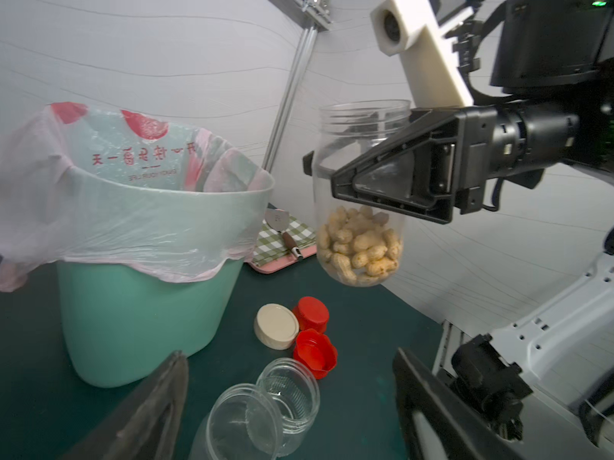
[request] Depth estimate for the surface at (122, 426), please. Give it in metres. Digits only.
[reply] 0.061
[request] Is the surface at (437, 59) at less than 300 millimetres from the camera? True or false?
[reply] True
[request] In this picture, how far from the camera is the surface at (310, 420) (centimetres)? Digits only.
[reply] 29.9
